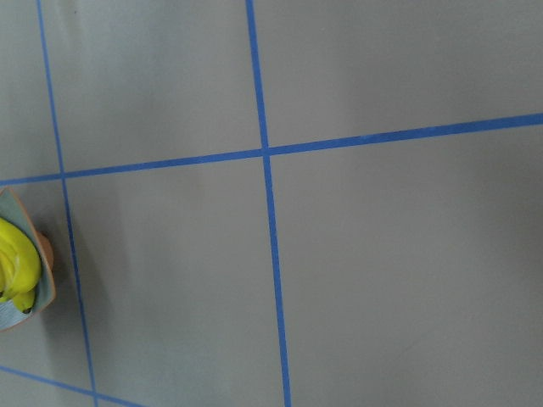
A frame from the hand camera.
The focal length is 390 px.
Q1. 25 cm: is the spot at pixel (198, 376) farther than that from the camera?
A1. Yes

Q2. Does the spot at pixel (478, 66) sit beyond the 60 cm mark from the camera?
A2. No

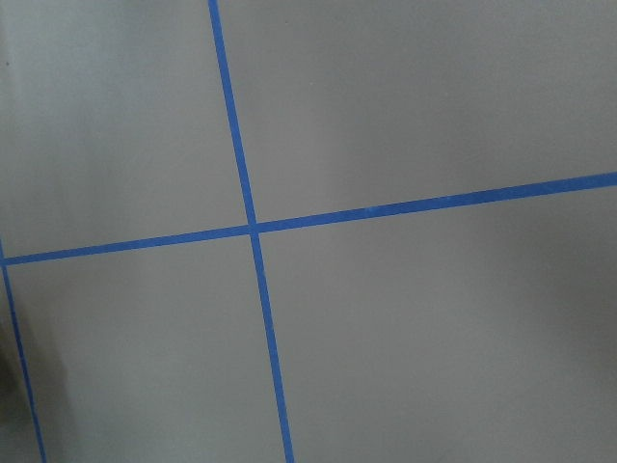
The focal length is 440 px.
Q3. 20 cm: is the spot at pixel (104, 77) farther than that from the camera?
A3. Yes

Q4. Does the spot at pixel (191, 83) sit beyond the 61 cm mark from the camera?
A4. No

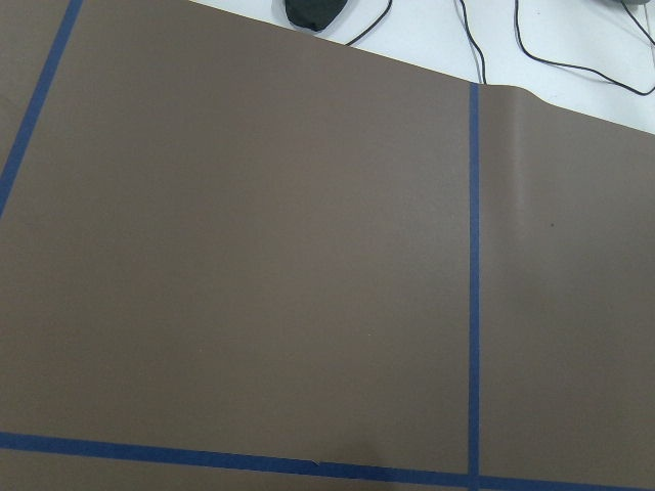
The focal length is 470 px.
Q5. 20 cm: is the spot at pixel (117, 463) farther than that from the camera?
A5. Yes

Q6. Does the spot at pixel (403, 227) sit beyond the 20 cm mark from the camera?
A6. Yes

